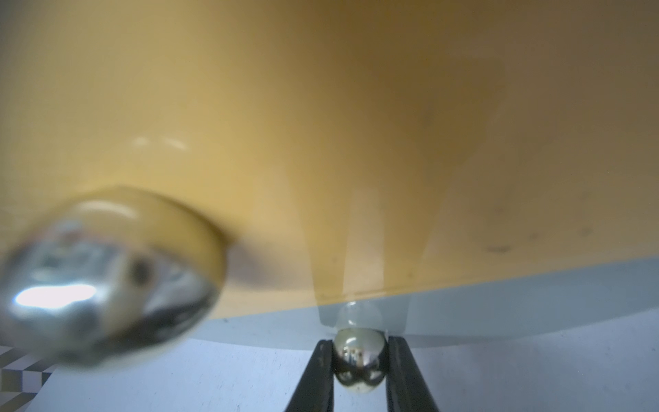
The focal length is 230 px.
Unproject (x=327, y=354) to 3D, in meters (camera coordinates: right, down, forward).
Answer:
(-0.005, 0.046, 0.081)

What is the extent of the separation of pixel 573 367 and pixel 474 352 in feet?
0.123

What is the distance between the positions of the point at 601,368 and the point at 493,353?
3.9 centimetres

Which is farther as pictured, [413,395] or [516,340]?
[516,340]

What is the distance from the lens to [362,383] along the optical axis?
79 mm

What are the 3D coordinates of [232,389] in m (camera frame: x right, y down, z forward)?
(-0.077, 0.117, 0.164)

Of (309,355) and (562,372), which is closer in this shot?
(562,372)

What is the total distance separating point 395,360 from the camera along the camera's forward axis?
0.076 metres

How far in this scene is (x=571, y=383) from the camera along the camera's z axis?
0.320 feet

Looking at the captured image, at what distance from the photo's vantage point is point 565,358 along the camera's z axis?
10.2 cm

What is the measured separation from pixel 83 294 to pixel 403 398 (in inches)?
2.88

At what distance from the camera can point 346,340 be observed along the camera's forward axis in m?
0.082

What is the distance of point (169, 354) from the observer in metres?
0.211

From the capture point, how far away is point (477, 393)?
108 millimetres

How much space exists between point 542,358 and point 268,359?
15.9 cm

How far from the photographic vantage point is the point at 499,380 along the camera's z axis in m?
0.107

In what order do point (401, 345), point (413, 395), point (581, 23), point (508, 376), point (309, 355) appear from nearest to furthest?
point (581, 23) → point (413, 395) → point (401, 345) → point (508, 376) → point (309, 355)
